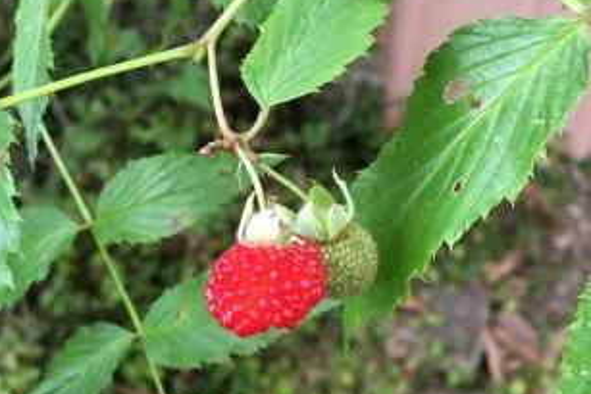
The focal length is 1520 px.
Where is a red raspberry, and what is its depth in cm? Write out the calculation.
Position in the image: (266, 285)
Opposite edges: (208, 302), (326, 270)
Span in pixels = sqrt((326 - 208)**2 + (302 - 270)**2) = 122 px
Physical span ~ 2.1 cm
Depth = focal length * physical span / span in pixels = 1520 * 2.1 / 122 = 26.2 cm
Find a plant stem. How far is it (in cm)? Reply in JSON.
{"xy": [106, 260], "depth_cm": 36.6}
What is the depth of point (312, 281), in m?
0.256
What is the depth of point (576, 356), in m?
0.250
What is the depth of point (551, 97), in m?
0.264
